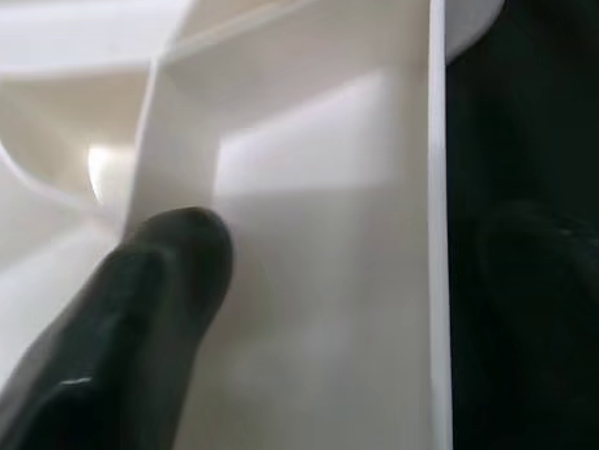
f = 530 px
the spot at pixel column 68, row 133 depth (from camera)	13.3cm
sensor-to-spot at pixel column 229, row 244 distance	11.0cm
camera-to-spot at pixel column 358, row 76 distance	12.3cm
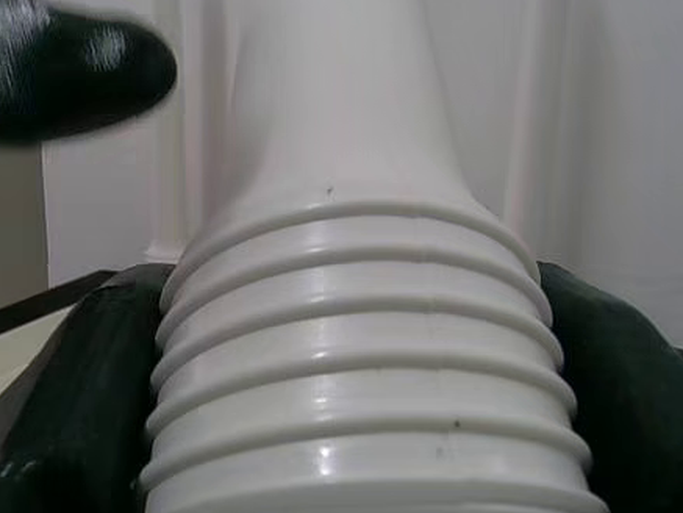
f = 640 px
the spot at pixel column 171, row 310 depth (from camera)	6.8cm
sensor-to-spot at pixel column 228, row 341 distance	6.1cm
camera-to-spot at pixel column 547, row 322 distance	7.3cm
